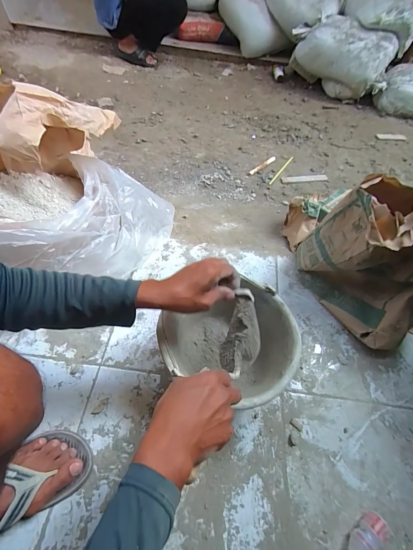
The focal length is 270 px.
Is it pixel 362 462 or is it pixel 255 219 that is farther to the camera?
pixel 255 219

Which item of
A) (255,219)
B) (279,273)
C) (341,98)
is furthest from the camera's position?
(341,98)

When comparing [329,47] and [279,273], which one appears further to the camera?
[329,47]

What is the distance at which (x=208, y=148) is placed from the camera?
120.8cm

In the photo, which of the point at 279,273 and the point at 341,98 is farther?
the point at 341,98

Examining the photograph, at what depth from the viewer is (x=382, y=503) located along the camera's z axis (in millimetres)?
480

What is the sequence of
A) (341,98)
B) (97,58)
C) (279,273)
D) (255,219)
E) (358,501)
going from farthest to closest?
1. (97,58)
2. (341,98)
3. (255,219)
4. (279,273)
5. (358,501)

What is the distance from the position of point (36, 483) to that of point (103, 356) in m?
0.23

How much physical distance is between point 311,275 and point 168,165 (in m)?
0.77

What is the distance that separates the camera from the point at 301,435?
530 millimetres

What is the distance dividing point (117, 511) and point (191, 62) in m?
2.10

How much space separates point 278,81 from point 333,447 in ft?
5.69

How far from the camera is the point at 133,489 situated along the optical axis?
0.768 ft

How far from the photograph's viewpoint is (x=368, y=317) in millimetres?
647

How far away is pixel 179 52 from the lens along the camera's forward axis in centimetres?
164.7

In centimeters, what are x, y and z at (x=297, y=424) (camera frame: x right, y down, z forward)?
(18.4, 30.2, 54.2)

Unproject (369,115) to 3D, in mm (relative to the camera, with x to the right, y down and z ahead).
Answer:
(836, -816, 1373)

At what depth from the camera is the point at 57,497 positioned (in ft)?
1.47

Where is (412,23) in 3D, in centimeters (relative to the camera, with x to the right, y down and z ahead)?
(93.8, -114.9, 122.2)

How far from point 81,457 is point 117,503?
1.033ft

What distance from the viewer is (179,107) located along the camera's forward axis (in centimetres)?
141.8

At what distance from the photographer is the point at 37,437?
485 mm

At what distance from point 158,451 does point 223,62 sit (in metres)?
1.95
